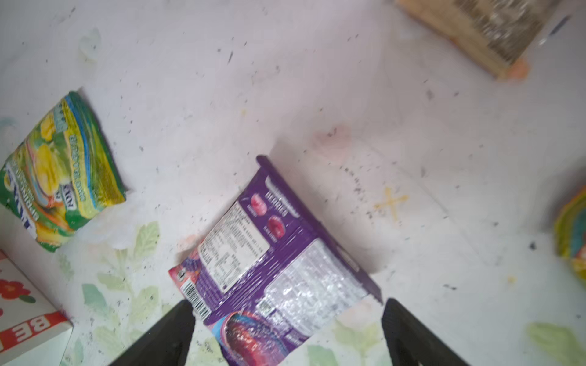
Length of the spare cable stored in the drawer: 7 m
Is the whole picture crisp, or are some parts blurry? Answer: Some parts are blurry, especially toward the right side.
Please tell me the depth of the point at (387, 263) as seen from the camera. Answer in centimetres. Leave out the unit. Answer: 17.0
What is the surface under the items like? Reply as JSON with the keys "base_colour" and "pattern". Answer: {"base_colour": "white", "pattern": "green leaves"}
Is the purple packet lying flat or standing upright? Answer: It is lying flat.
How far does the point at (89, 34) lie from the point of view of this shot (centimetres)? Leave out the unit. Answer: 23.5
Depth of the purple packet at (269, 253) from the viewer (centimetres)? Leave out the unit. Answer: 17.0
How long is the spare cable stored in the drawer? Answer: 7 m
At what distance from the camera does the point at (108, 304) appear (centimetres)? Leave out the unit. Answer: 25.5
